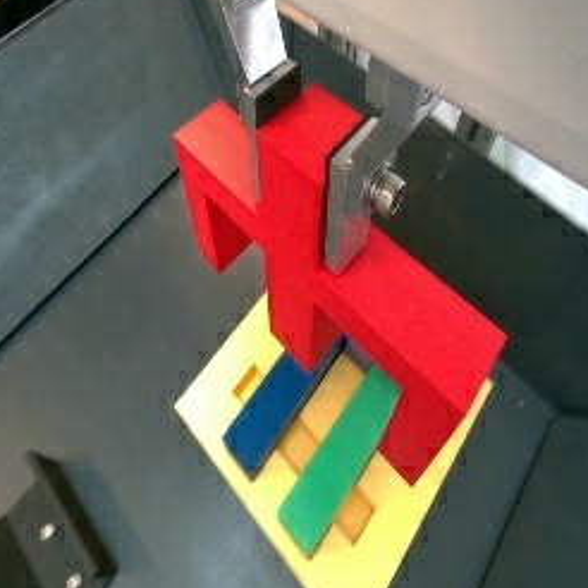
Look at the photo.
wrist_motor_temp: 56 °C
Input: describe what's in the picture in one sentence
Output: A gripper holds a red, multi-legged block over a yellow slotted board with a blue and a green piece on it, all above a dark grey surface.
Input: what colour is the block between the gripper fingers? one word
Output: Red
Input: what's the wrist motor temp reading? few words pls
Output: 56 °C
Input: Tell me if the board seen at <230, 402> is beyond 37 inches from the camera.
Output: No.
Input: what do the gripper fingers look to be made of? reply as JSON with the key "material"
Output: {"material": "metal"}
